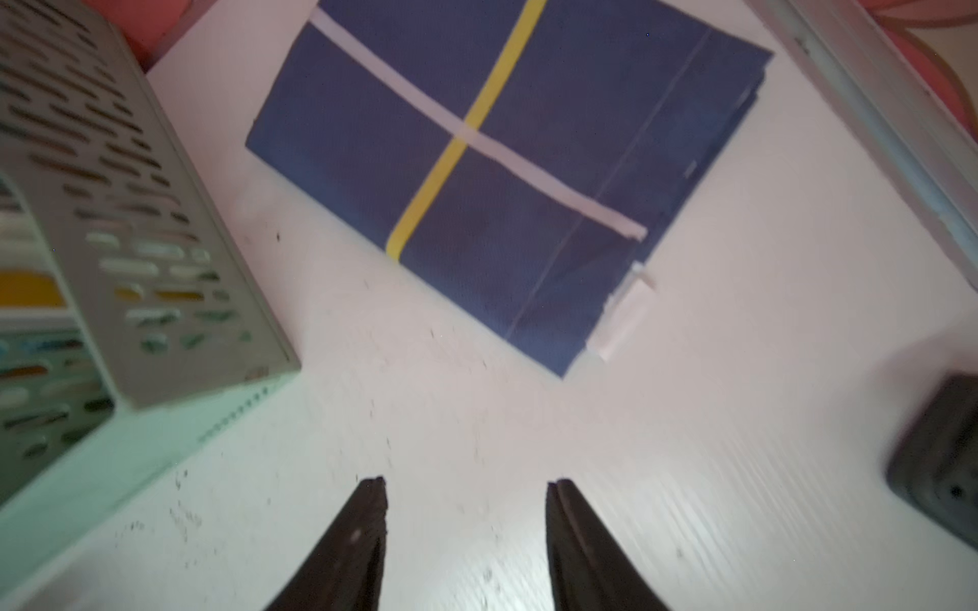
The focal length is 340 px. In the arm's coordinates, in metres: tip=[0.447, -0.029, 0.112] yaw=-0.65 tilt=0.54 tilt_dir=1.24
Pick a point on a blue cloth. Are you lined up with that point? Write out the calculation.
Blue cloth: at (508, 159)
Where the gripper would land: (510, 413)
Error right in the image ≈ 0.000 m
Error up in the image ≈ 0.127 m
Image right, in the arm's axes = (cos(yaw), sin(yaw)) = (cos(-0.65), sin(-0.65)) = (0.796, -0.605)
Image up, in the arm's axes = (-sin(yaw), cos(yaw)) = (0.605, 0.796)
Move = error right · image right + error up · image up = 0.000 · (0.796, -0.605) + 0.127 · (0.605, 0.796) = (0.077, 0.101) m
Goal = tip + move = (0.447, -0.029) + (0.077, 0.101) = (0.524, 0.072) m
Length of the move = √(0.077² + 0.101²) = 0.127 m
Lined up (within 0.02 m)? 0.127 ≥ 0.02, so no
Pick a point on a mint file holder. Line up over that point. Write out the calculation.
Mint file holder: at (133, 316)
Where the gripper would land: (510, 413)
Error right in the image ≈ -0.143 m
Error up in the image ≈ 0.048 m
Image right, in the arm's axes = (cos(yaw), sin(yaw)) = (cos(-0.65), sin(-0.65)) = (0.796, -0.605)
Image up, in the arm's axes = (-sin(yaw), cos(yaw)) = (0.605, 0.796)
Move = error right · image right + error up · image up = -0.143 · (0.796, -0.605) + 0.048 · (0.605, 0.796) = (-0.085, 0.125) m
Goal = tip + move = (0.447, -0.029) + (-0.085, 0.125) = (0.362, 0.096) m
Length of the move = √((-0.085)² + 0.125²) = 0.151 m
Lined up before the move (within 0.02 m)? 0.151 ≥ 0.02, so no
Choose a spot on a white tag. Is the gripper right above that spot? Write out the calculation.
White tag: at (625, 316)
Where the gripper would land: (510, 413)
Error right in the image ≈ 0.060 m
Error up in the image ≈ 0.050 m
Image right, in the arm's axes = (cos(yaw), sin(yaw)) = (cos(-0.65), sin(-0.65)) = (0.796, -0.605)
Image up, in the arm's axes = (-sin(yaw), cos(yaw)) = (0.605, 0.796)
Move = error right · image right + error up · image up = 0.060 · (0.796, -0.605) + 0.050 · (0.605, 0.796) = (0.078, 0.004) m
Goal = tip + move = (0.447, -0.029) + (0.078, 0.004) = (0.525, -0.025) m
Length of the move = √(0.078² + 0.004²) = 0.078 m
Lined up (within 0.02 m)? 0.078 ≥ 0.02, so no
